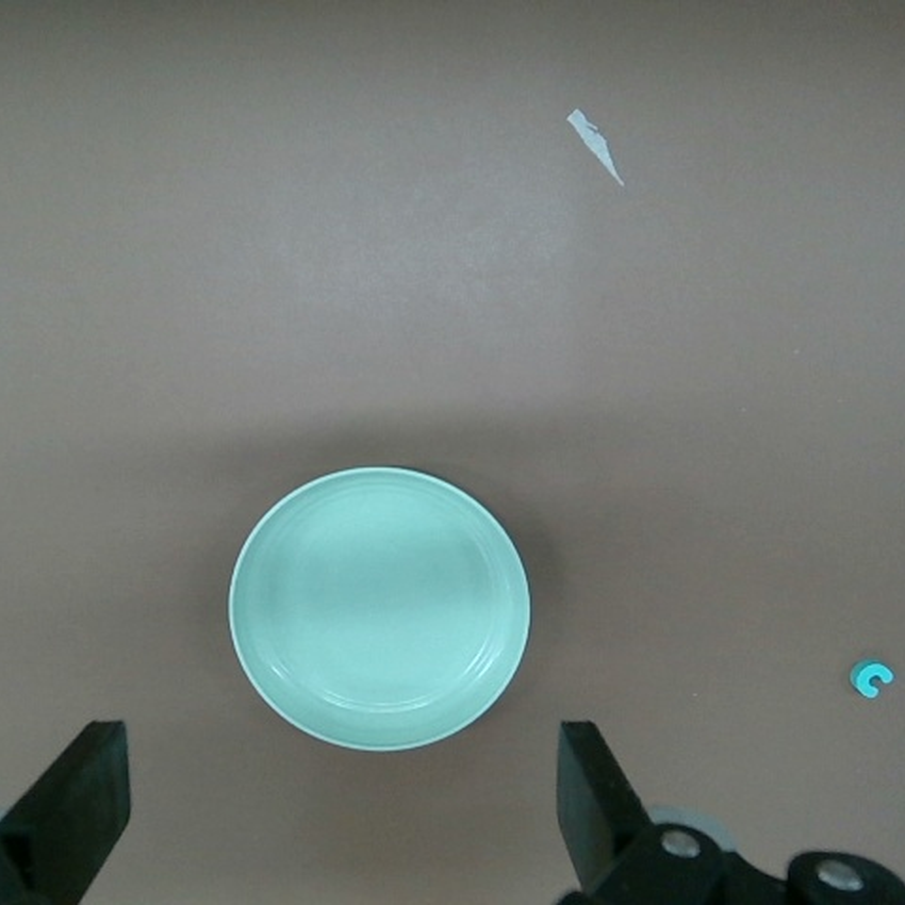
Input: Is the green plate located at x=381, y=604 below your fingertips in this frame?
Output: no
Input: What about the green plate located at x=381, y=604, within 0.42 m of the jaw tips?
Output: yes
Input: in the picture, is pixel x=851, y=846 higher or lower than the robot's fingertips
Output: lower
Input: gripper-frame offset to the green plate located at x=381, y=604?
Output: right 0.004 m, down 0.064 m, forward 0.329 m
